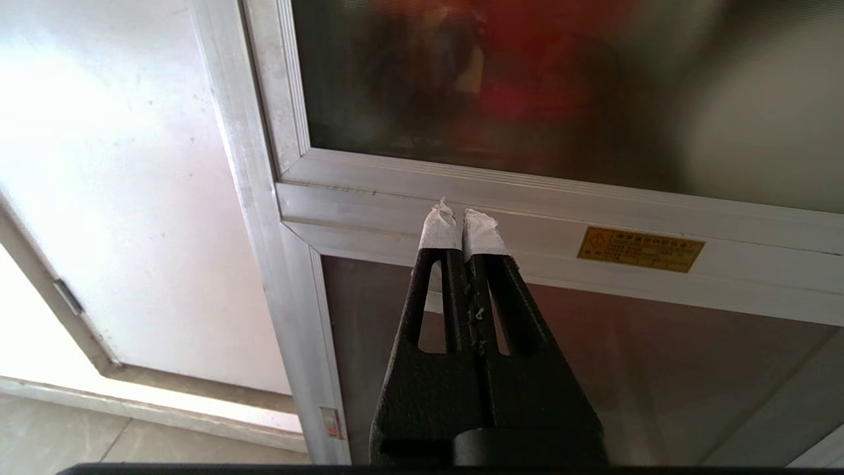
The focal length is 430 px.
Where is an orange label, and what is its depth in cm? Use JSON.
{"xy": [639, 249], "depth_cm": 34.8}
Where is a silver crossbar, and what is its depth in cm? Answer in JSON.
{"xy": [560, 212], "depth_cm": 34.3}
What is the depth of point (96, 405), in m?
1.149
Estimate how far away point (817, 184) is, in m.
0.305
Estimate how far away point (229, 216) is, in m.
0.698
